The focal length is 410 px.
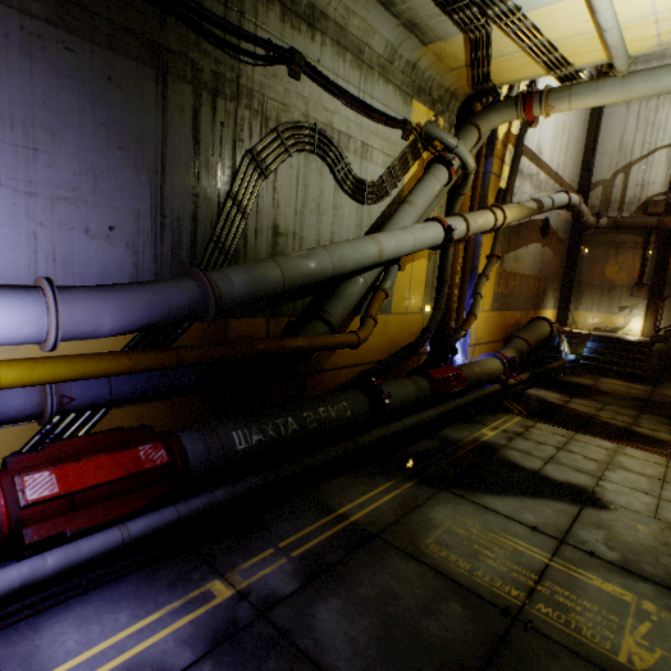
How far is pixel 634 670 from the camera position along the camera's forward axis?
2.97 meters

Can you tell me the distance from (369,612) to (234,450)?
239 centimetres

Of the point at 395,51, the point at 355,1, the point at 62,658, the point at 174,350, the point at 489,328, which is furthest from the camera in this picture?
the point at 489,328

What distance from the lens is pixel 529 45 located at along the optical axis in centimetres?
711

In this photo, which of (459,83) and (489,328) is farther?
(489,328)

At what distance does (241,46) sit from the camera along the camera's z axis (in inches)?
220

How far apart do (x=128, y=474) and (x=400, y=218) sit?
6050 mm

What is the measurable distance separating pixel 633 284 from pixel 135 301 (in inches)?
775

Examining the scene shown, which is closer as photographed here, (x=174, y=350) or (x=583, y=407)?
(x=174, y=350)

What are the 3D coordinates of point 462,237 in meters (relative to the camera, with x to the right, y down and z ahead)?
(2.72, -2.09, 8.61)

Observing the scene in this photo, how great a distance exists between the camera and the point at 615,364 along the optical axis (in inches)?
582

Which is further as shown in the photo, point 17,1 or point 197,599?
point 17,1

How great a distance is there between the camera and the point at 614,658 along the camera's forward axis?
306cm

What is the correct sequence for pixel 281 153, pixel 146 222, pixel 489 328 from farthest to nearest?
pixel 489 328 > pixel 281 153 > pixel 146 222

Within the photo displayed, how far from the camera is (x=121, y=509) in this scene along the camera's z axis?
13.1ft

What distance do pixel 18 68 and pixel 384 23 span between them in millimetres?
5750

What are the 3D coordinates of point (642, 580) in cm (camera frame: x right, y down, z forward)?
(307, 245, 393)

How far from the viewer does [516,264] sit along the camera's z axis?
46.7 feet

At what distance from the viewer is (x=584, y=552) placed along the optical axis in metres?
4.32

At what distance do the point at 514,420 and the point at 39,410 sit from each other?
8086mm

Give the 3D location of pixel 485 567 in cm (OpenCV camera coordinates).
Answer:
(151, 232, 400)

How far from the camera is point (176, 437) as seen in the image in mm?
4684

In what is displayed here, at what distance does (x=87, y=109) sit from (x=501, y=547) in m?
6.42
